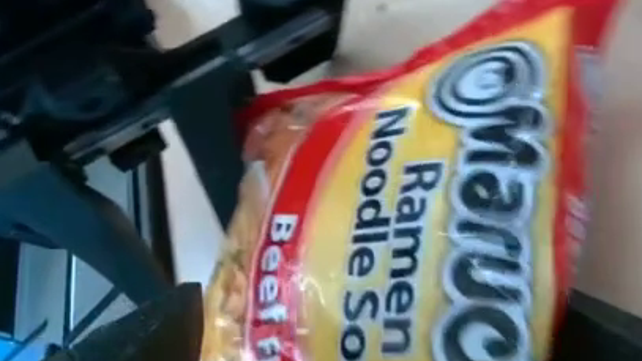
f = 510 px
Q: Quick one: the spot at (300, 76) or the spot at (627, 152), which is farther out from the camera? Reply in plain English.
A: The spot at (300, 76) sits farther back.
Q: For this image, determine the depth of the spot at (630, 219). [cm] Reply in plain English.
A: About 10.1 centimeters.
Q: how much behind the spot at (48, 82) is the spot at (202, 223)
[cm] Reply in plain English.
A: By about 6.6 centimeters.
